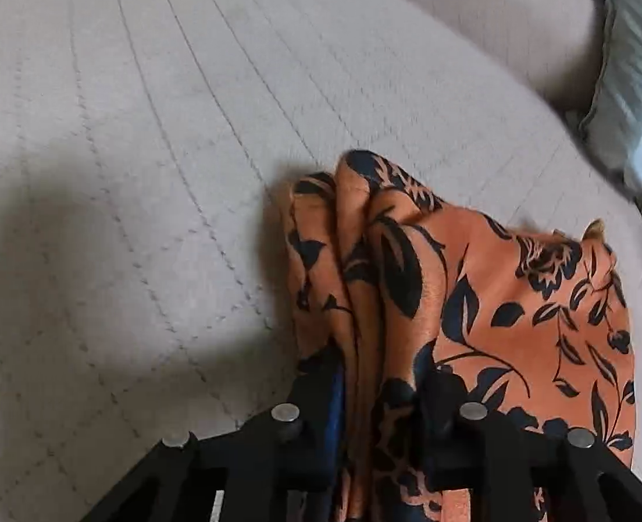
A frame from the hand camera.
<question>From where this photo was taken, how far away is the orange floral garment at pixel (497, 318)?
A. 31 millimeters
B. 139 millimeters
C. 15 millimeters
D. 66 millimeters</question>
<answer>B. 139 millimeters</answer>
<question>Of point (418, 212) and point (353, 499), is the latter farther from the camera?
A. Yes
B. No</question>
<answer>B. No</answer>
<question>Tell me how far into the scene the quilted beige cushion at pixel (142, 96) sits, measured from the camera.
A. 41 millimeters
B. 63 millimeters
C. 148 millimeters
D. 97 millimeters</question>
<answer>C. 148 millimeters</answer>
